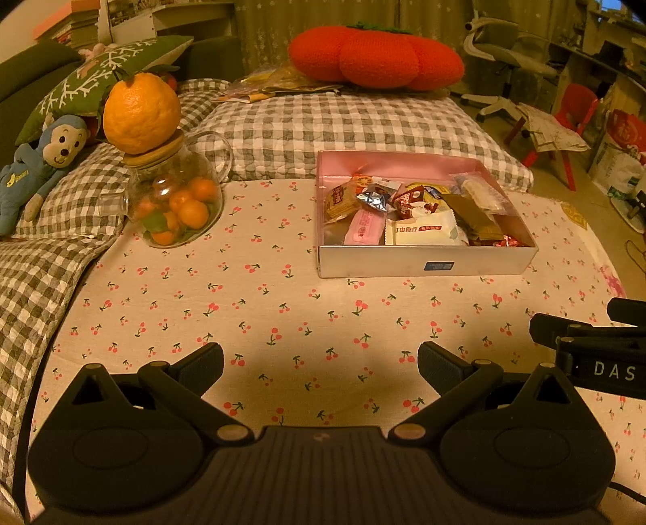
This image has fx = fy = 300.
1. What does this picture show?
A black robot gripper faces a table with a cherry-patterned cloth, holding a pink box of wrapped snacks and a glass jar of small oranges with a larger orange on top.
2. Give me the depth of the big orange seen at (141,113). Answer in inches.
9.4
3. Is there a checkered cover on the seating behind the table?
Yes, there is.
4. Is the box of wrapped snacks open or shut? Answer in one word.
Open
